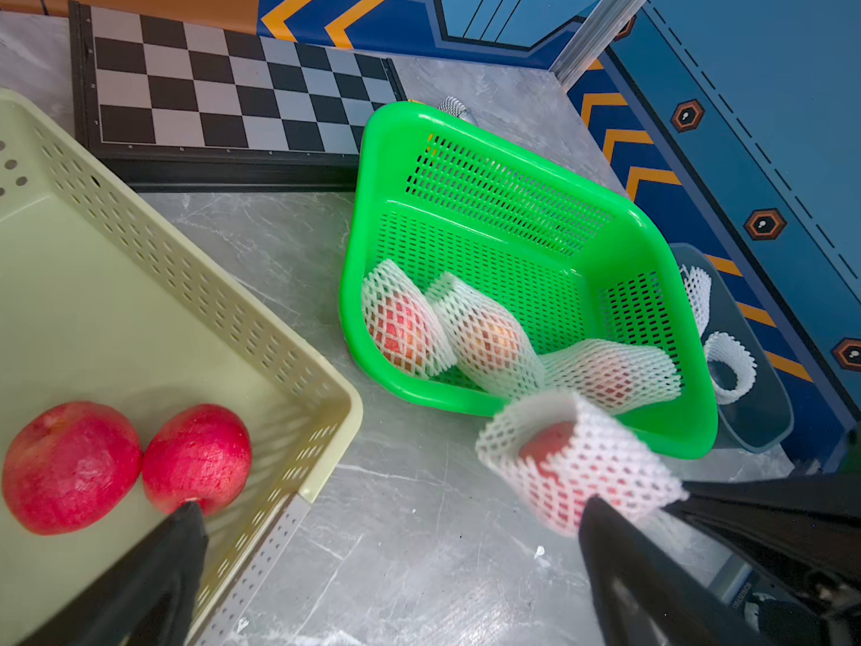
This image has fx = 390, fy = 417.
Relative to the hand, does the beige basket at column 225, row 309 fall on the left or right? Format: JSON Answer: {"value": "left"}
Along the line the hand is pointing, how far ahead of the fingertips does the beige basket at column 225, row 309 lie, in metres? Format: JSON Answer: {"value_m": 0.171}
